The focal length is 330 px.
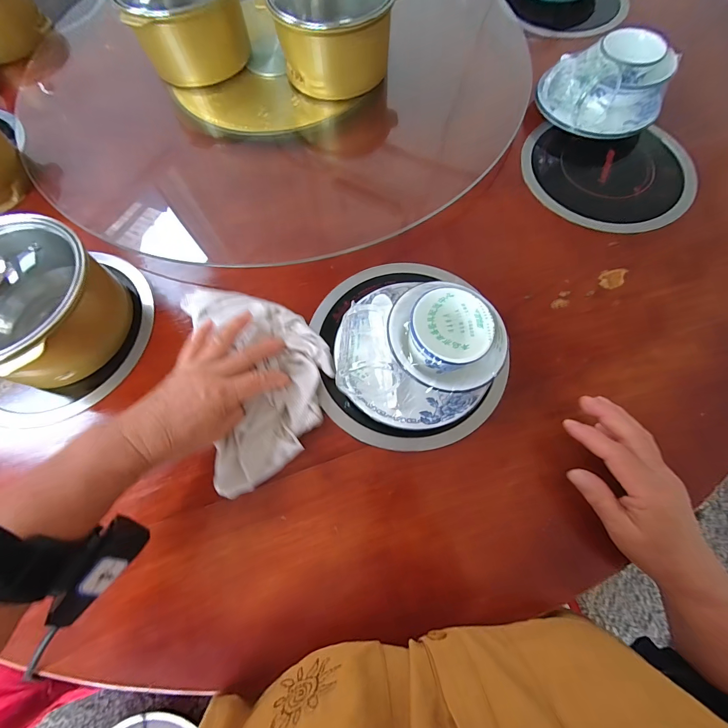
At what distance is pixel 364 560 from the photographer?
0.978 ft

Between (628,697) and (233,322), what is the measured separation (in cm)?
38.7

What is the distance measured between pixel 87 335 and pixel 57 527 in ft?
0.648

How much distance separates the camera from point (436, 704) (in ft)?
0.626

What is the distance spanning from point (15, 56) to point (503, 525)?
40.66 inches

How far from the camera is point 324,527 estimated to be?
0.305 metres

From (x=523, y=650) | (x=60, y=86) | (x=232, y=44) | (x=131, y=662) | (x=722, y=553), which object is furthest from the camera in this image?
(x=722, y=553)

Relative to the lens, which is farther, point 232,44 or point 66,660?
point 232,44

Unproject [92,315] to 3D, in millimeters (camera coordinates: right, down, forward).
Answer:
(-271, -49, 329)

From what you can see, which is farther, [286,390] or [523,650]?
[286,390]

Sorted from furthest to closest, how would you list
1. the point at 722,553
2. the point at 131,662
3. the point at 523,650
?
the point at 722,553, the point at 131,662, the point at 523,650

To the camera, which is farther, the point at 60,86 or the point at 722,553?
the point at 722,553

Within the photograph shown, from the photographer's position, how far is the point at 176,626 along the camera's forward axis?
281 millimetres

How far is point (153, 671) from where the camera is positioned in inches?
10.58

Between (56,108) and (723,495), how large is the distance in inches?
79.12

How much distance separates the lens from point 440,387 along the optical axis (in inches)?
11.39

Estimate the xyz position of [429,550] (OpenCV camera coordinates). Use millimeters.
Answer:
(59, 170, 299)

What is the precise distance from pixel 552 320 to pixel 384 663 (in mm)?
354

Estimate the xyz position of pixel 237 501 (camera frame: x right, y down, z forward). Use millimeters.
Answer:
(-120, 130, 313)

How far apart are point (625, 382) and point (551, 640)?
9.91 inches

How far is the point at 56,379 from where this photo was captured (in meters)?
0.340

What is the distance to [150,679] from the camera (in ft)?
0.876

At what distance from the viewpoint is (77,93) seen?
69.6cm
